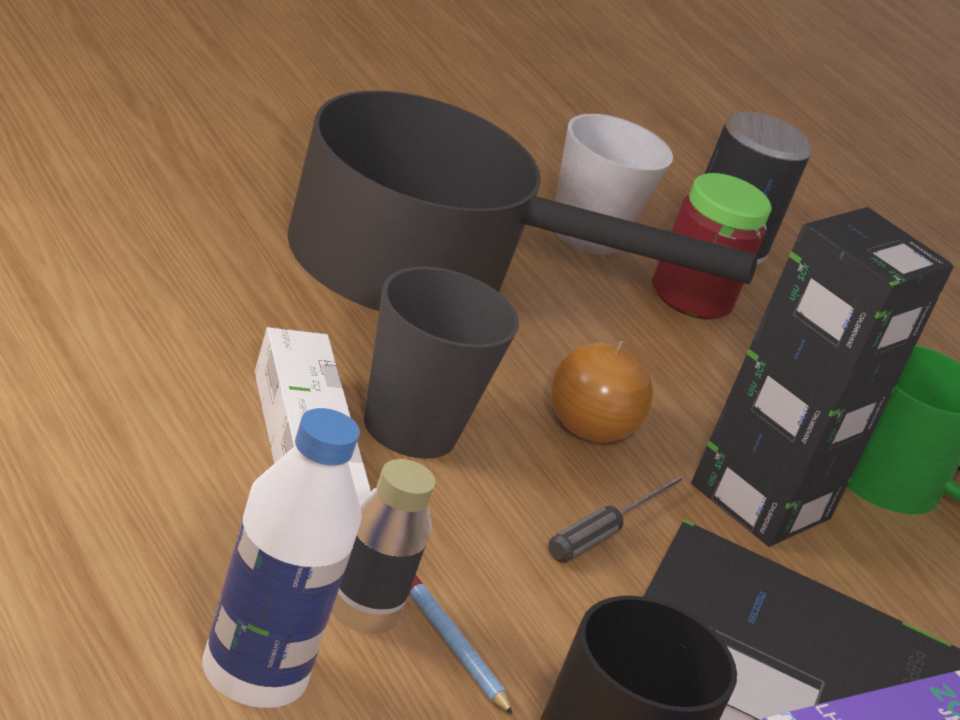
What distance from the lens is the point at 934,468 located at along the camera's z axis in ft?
4.471

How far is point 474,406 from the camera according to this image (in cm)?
126.1

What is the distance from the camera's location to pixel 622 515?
1.281 metres

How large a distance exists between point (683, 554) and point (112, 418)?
362 mm

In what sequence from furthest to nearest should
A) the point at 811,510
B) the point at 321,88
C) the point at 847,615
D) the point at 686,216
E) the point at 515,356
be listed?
the point at 321,88 → the point at 686,216 → the point at 515,356 → the point at 811,510 → the point at 847,615

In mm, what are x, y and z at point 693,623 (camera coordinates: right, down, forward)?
(111, 137, 1021)

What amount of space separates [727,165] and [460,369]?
452 millimetres

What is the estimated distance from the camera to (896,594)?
1.296 m

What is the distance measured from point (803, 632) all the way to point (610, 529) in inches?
5.43

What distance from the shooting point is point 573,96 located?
1.818m

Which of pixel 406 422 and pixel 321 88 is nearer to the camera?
pixel 406 422

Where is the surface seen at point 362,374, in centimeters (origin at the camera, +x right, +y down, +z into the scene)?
(-7.9, 1.0, 133.0)

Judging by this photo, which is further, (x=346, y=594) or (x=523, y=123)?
(x=523, y=123)

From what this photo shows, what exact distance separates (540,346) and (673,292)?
0.147m

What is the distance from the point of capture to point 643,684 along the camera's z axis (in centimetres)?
105.0

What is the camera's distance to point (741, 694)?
1120 mm

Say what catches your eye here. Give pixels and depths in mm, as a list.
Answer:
- pen [459, 645]: 1112 mm
- cup [607, 177]: 1523 mm

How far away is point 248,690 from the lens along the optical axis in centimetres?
103.1
